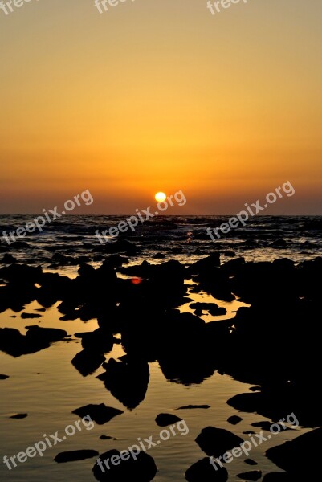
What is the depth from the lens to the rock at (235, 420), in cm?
970.3
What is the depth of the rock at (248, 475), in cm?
769.9
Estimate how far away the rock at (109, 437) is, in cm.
890.6
